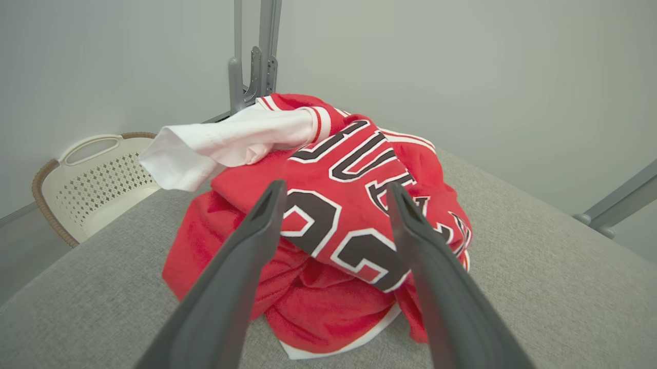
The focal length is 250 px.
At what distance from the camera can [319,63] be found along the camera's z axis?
684 mm

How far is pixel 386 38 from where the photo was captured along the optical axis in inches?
22.65

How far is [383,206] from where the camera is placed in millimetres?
126

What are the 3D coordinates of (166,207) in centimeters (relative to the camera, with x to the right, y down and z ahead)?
(-13.6, 2.6, 20.9)

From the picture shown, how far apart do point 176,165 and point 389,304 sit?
0.530ft

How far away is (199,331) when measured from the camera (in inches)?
2.08

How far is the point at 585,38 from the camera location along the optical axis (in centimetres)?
41.7

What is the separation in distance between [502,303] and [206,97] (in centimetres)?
73.3

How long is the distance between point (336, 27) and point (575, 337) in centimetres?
68.1

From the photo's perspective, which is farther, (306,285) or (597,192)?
(597,192)

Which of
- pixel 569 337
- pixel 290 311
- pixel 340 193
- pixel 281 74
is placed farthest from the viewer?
pixel 281 74

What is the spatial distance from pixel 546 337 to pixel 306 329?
18.6 cm

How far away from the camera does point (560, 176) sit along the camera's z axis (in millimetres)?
546

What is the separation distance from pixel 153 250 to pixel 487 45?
634 mm

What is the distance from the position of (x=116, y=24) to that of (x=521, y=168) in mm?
861

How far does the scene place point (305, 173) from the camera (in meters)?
0.14

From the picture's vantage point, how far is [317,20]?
0.63 meters

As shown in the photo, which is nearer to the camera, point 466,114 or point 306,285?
point 306,285

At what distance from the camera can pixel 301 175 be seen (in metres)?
0.14

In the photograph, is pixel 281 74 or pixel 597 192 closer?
pixel 597 192

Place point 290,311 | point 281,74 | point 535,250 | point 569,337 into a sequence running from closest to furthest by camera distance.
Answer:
point 290,311, point 569,337, point 535,250, point 281,74

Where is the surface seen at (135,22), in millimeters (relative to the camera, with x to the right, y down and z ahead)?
(-342, -274, 425)

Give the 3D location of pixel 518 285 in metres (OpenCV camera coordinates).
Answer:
(0.163, 0.093, 0.210)
